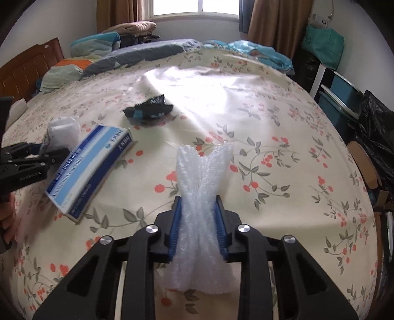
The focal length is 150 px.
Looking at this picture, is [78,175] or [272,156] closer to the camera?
[78,175]

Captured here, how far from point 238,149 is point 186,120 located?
3.60 inches

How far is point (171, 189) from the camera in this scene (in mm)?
150

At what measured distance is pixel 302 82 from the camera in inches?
39.57

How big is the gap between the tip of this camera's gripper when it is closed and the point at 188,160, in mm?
42

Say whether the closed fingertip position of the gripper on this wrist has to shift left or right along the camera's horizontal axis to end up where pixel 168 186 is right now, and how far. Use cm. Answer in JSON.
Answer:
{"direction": "left", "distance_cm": 2.8}

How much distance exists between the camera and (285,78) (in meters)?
0.404

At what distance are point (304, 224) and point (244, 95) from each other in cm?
28.6

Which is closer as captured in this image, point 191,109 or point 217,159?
point 217,159

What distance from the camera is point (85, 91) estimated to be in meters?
0.414

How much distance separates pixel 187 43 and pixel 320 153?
70.6cm

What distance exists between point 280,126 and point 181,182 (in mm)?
208

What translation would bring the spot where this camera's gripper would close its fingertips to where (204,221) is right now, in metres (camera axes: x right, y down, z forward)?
(0.006, 0.005, -0.026)

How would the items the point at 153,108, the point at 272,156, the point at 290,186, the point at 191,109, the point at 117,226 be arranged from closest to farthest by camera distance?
1. the point at 117,226
2. the point at 290,186
3. the point at 272,156
4. the point at 153,108
5. the point at 191,109

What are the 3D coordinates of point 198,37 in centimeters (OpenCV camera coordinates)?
(3.5, -141.5, 127.7)

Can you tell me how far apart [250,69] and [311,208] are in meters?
0.471

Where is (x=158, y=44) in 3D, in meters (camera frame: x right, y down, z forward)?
(-0.192, -0.615, 0.590)

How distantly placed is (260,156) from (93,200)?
0.206 meters

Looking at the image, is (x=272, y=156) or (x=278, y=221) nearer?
(x=278, y=221)

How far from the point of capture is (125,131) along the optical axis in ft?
0.582

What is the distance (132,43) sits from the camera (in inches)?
36.37

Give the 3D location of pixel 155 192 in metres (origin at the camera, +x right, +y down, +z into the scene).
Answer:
(-0.040, 0.029, 0.147)

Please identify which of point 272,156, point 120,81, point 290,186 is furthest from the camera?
point 120,81

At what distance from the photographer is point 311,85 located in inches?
37.10

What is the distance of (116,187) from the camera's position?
5.90 inches

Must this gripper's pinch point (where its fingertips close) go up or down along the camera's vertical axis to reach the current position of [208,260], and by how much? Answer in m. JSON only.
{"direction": "down", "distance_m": 0.030}

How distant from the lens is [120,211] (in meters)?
0.131
